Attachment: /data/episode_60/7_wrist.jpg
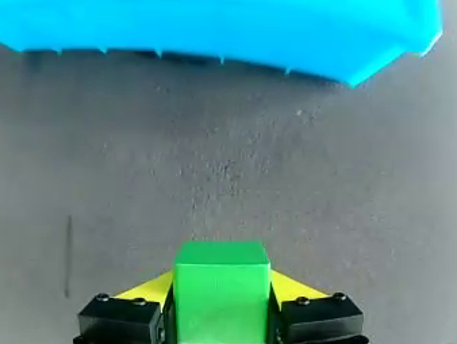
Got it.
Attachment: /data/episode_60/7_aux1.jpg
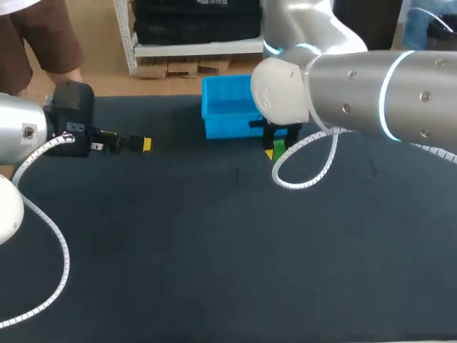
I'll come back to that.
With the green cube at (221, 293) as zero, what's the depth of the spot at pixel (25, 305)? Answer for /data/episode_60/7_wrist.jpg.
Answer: 64 millimeters farther.
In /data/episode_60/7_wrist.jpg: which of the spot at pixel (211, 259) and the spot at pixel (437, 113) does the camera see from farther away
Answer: The spot at pixel (437, 113) lies farther out.
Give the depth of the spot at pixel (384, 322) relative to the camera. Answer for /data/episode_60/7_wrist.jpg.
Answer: 141 millimeters from the camera.
